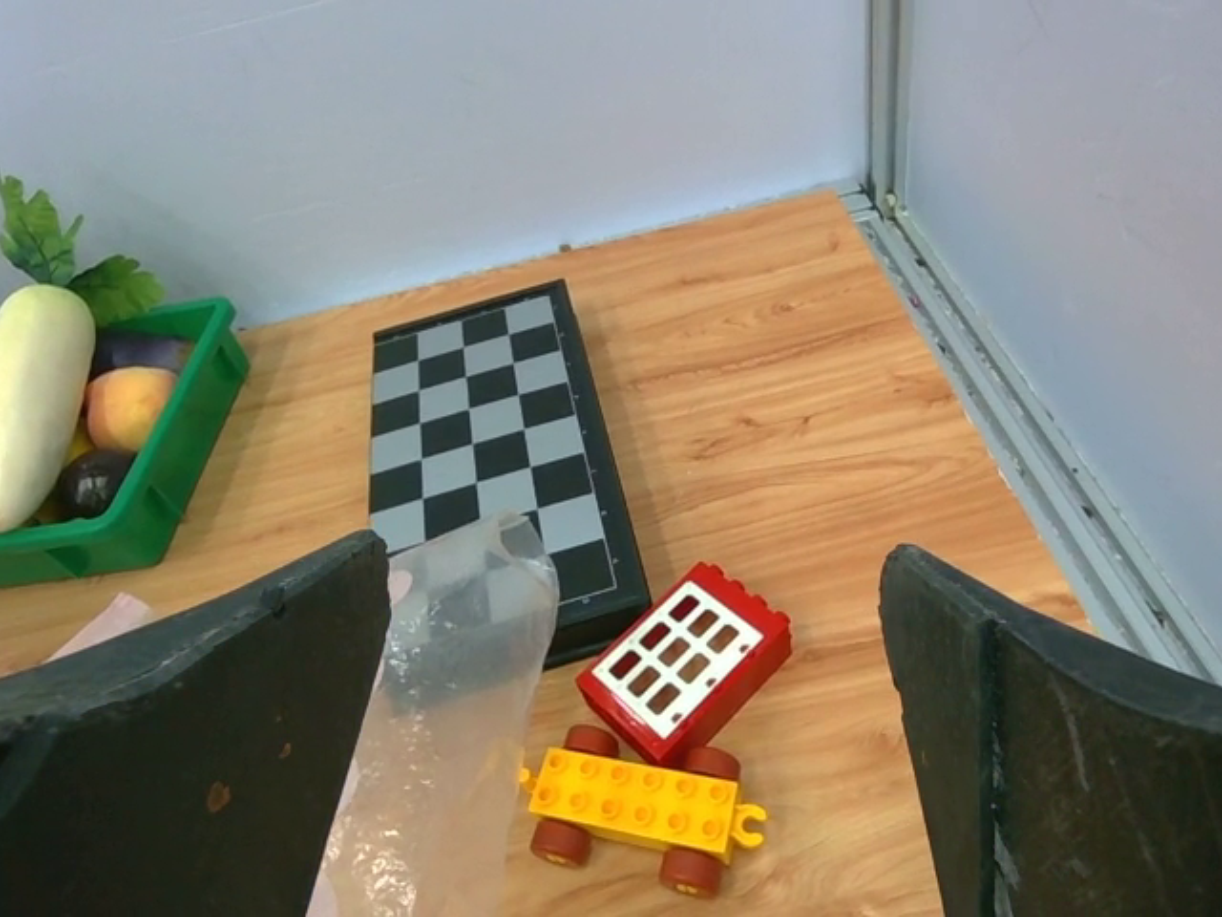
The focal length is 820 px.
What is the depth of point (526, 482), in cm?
51.3
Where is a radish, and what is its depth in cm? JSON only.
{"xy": [33, 358], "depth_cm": 55.5}
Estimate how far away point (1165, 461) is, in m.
0.460
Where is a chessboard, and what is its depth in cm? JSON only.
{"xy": [489, 440], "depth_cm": 54.4}
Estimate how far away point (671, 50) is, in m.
0.666
